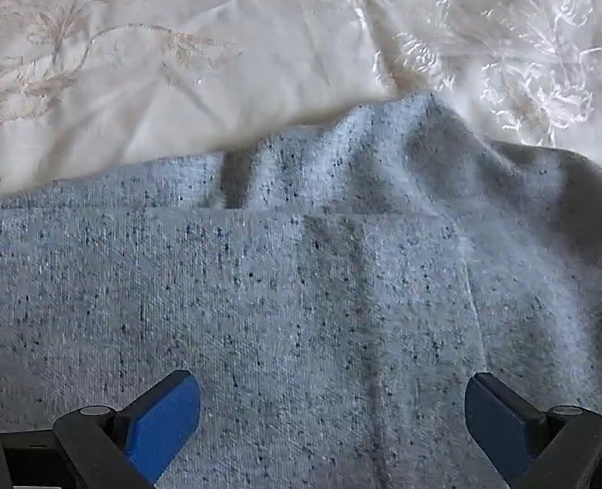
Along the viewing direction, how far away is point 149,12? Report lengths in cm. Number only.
29.1

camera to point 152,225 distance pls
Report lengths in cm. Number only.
20.1

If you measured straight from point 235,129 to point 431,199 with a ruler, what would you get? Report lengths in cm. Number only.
9.8

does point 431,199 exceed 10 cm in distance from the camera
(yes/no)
yes

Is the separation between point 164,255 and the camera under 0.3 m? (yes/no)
yes

